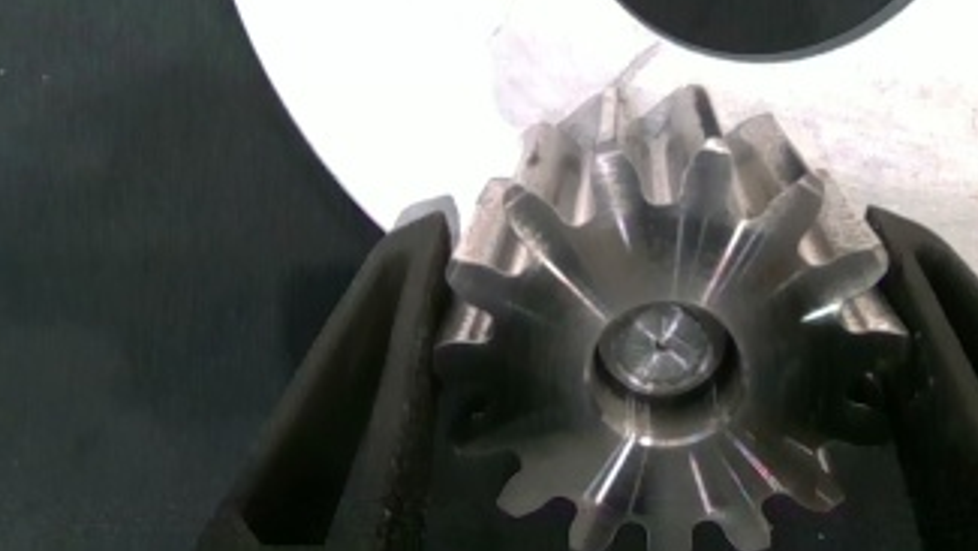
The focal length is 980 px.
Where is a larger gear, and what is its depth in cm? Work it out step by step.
Location: (672, 338)
Edge pixels: (458, 254), (878, 411)
Span in pixels = √((878 − 458)² + (411 − 254)²) = 448 px
Physical span ≈ 4.7 cm
Depth = focal length × physical span ÷ span in pixels = 980 × 4.7 ÷ 448 = 10.3 cm
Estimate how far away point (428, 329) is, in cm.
10.1
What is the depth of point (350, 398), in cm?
9.4
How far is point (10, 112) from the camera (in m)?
0.137
